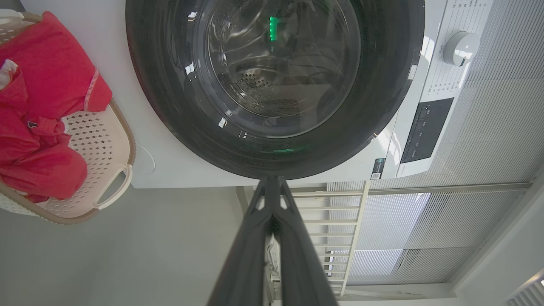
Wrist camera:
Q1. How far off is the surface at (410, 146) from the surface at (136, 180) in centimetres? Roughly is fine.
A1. Roughly 65 centimeters.

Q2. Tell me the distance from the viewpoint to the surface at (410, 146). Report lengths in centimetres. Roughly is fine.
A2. Estimated at 43 centimeters.

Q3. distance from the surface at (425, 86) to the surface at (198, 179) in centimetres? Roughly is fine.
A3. They're about 52 centimeters apart.

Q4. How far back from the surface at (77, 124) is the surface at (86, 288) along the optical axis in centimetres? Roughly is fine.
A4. Something like 6 centimeters.

